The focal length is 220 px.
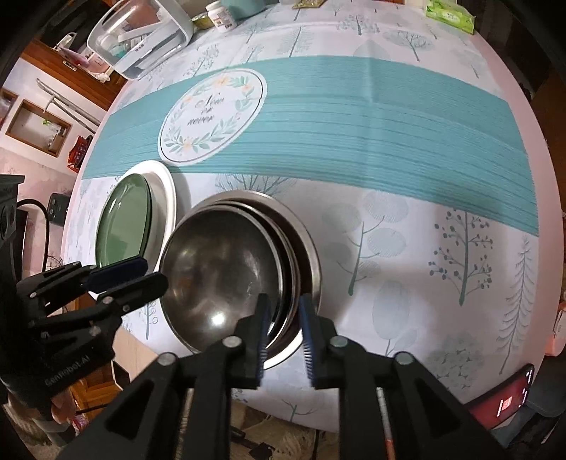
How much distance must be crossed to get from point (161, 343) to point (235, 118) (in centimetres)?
32.4

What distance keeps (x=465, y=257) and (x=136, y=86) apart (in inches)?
33.24

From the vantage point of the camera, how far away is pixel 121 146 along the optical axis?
0.348 m

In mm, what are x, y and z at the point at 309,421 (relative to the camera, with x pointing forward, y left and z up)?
(170, -28, -189)

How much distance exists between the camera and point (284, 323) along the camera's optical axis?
129mm

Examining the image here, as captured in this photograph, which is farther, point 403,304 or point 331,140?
point 331,140

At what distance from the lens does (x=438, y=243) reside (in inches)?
6.56

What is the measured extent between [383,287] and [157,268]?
24.9cm

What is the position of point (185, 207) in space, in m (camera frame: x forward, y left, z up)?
(0.254, 0.125, 0.046)

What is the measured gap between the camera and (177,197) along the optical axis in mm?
262

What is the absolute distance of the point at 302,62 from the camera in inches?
9.65

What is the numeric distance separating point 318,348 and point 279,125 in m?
0.243

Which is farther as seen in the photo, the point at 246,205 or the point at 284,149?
the point at 284,149

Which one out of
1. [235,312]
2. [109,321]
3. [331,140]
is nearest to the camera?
[109,321]

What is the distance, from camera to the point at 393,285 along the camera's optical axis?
0.175 m

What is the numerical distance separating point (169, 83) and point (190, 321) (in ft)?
1.654

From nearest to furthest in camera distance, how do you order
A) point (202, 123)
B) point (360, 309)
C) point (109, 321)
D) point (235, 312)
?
point (109, 321), point (235, 312), point (360, 309), point (202, 123)

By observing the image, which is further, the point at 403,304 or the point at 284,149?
the point at 284,149

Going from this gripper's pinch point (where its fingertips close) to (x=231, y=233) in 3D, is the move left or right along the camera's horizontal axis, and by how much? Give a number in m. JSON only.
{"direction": "left", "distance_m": 0.039}

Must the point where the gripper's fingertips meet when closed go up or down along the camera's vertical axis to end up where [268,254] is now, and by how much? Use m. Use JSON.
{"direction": "up", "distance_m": 0.029}

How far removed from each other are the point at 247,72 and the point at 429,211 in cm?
33.6

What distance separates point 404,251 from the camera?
17.6cm

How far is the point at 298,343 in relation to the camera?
0.455ft

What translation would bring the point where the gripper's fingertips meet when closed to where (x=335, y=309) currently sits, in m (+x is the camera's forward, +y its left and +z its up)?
(0.057, -0.046, -0.023)

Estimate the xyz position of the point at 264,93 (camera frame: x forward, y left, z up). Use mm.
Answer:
(251, 27, 212)

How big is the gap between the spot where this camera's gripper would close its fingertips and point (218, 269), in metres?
0.061

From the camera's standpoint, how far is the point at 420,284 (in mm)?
167
